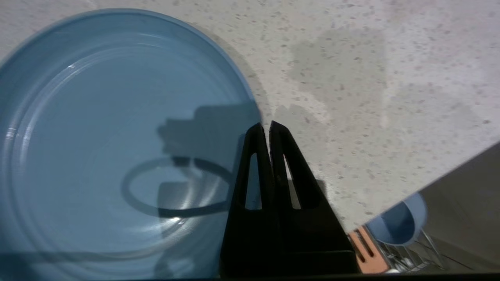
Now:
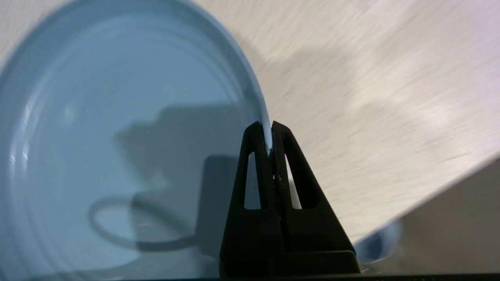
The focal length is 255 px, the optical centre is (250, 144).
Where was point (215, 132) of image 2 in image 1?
[212, 114]
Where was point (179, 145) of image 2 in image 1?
[178, 130]
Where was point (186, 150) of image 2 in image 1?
[185, 134]
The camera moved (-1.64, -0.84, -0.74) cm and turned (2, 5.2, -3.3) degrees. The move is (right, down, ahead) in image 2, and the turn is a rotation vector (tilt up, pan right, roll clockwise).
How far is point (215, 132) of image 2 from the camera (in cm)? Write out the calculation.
Match in image 1: (212, 114)
Lens distortion: small
Corrected for the turn = (212, 114) rotated by (-2, -5.2, 3.3) degrees = (190, 120)
Shift in x = 190 - 215 = -25 px
Pixels from centre = 190 - 250 = -60 px
Depth = (focal length * move right - pixels from centre * move ahead) / shift = (255 * (-1.64) - (-60) * (-0.74)) / (-25) = (-418.2 - 44.4) / (-25) = -462.6 / (-25) = 18.5 cm
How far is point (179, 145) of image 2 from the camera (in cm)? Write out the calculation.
Match in image 1: (178, 130)
Lens distortion: small
Corrected for the turn = (178, 130) rotated by (-2, -5.2, 3.3) degrees = (153, 134)
Shift in x = 153 - 179 = -26 px
Pixels from centre = 153 - 250 = -97 px
Depth = (focal length * move right - pixels from centre * move ahead) / shift = (255 * (-1.64) - (-97) * (-0.74)) / (-26) = (-418.2 - 71.78) / (-26) = -489.98 / (-26) = 18.8 cm
